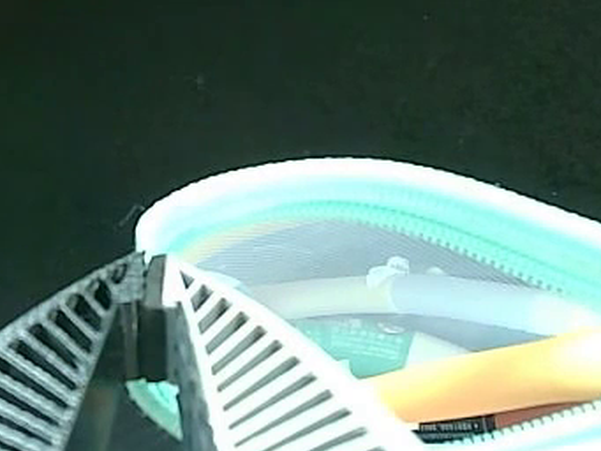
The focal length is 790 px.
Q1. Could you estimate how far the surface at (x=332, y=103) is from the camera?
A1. 31 centimetres

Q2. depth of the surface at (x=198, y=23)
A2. 31 centimetres

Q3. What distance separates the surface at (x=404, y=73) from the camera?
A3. 31 centimetres

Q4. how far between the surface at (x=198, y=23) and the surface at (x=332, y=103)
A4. 6 centimetres

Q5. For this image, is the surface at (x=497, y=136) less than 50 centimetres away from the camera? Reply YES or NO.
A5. YES

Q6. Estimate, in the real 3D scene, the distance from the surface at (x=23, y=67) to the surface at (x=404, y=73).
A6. 16 centimetres

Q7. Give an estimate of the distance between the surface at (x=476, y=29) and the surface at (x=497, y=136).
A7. 4 centimetres

